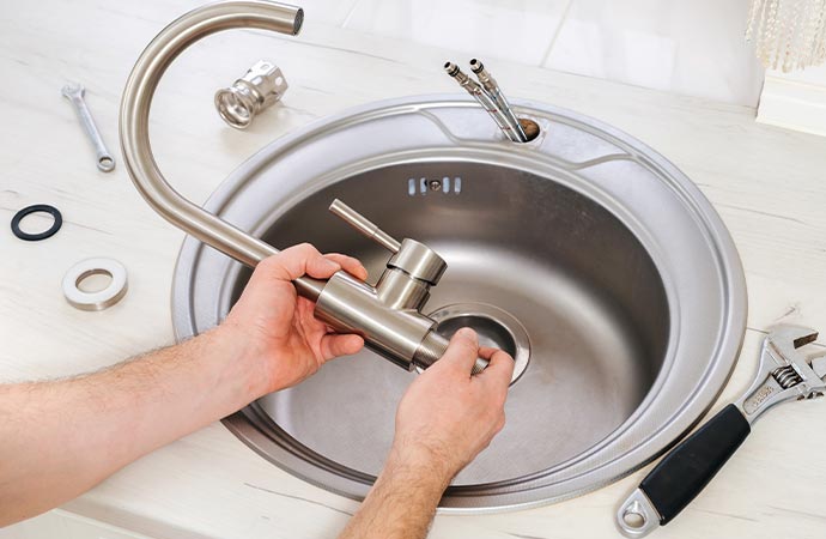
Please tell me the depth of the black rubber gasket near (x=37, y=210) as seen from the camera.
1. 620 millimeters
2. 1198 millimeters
2
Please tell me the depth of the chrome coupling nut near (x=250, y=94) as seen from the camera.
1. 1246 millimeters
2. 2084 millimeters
1
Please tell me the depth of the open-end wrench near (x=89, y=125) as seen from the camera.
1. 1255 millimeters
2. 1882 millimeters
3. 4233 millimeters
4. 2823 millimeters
1
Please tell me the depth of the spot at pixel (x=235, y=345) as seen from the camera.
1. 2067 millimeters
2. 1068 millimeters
2
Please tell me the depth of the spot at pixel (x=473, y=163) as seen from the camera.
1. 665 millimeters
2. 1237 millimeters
2
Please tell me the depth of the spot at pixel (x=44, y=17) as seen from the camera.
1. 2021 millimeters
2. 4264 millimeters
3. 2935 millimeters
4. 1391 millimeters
4
